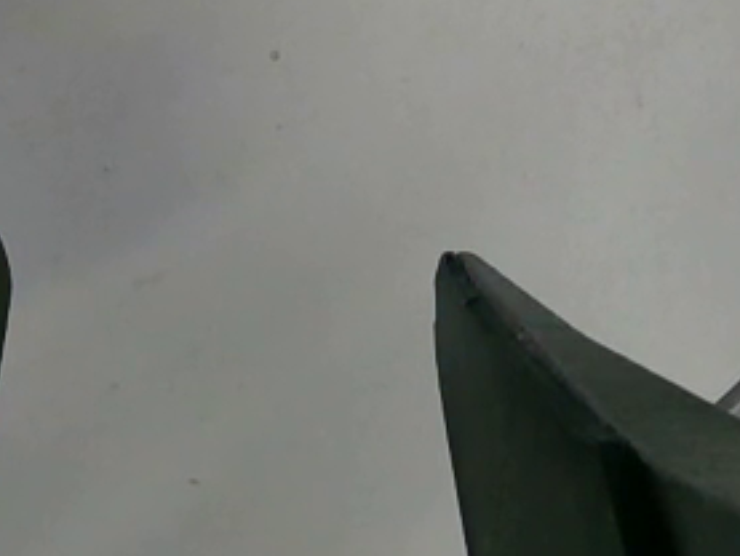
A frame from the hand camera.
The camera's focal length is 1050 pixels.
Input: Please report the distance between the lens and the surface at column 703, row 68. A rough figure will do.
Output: Relative to the camera, the surface at column 703, row 68 sits at a depth of 434mm.
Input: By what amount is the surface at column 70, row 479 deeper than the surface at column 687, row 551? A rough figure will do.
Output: The depth gap between the surface at column 687, row 551 and the farther surface at column 70, row 479 is 254mm.
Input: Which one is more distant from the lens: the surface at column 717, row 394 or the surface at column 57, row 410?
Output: Of the surface at column 717, row 394 and the surface at column 57, row 410, the more remote from the camera is the surface at column 717, row 394.
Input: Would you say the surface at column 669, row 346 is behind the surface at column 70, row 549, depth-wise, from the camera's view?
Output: yes
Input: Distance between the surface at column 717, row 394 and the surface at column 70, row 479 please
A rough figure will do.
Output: The straight-line distance between the surface at column 717, row 394 and the surface at column 70, row 479 is 331mm.
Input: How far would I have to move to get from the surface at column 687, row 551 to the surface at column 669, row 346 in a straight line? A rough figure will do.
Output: The distance separating the surface at column 687, row 551 and the surface at column 669, row 346 is roughly 438mm.
